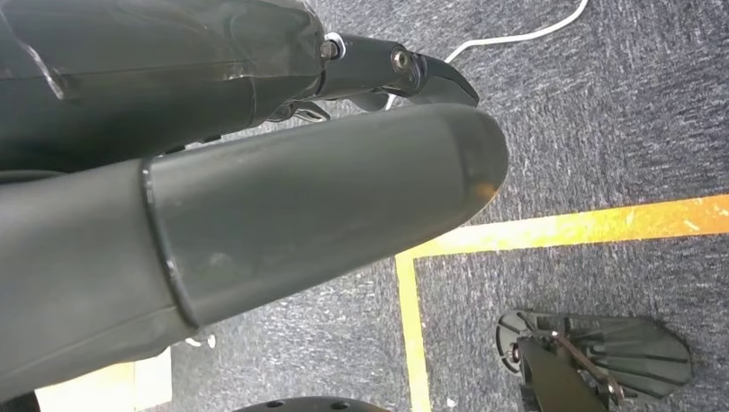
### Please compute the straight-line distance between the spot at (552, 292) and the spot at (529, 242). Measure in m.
0.076 m

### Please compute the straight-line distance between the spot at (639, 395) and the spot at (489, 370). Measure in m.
0.202 m

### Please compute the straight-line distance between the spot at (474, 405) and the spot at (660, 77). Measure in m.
0.533 m

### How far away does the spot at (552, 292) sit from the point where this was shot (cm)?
54.1 cm

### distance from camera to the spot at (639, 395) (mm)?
454 mm

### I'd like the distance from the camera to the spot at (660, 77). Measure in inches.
18.2 in

